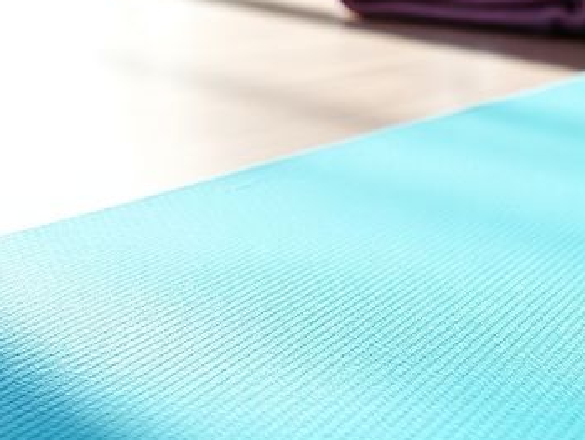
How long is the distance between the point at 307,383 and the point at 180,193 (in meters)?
0.39

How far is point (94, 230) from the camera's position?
3.38 feet

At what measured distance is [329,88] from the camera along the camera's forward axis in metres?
1.64

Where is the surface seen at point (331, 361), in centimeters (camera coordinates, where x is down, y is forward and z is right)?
(6, 80, 2)

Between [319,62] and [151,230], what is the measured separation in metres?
0.80

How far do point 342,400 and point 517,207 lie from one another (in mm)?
414

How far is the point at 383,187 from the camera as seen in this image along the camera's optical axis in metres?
1.19

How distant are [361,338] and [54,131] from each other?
1.89 ft

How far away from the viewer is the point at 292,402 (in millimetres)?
744

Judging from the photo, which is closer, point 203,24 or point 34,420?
point 34,420

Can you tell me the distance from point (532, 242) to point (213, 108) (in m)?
0.51

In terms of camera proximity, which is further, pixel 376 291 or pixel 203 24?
pixel 203 24

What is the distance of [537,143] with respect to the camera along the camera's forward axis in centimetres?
137

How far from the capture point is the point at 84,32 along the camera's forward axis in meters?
1.94

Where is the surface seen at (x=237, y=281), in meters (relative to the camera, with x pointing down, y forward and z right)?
(0.03, 0.93, -0.03)

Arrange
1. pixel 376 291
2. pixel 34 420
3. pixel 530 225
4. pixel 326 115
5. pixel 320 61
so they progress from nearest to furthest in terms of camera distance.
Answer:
1. pixel 34 420
2. pixel 376 291
3. pixel 530 225
4. pixel 326 115
5. pixel 320 61

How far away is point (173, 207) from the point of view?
1.10m

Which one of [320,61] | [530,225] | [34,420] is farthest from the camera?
[320,61]

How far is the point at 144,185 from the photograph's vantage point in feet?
3.87

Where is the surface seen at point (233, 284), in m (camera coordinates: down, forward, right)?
(0.03, 0.92, -0.03)

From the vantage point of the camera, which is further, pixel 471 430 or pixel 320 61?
pixel 320 61

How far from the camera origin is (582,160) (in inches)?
51.7

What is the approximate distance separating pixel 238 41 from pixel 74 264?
1.02 metres
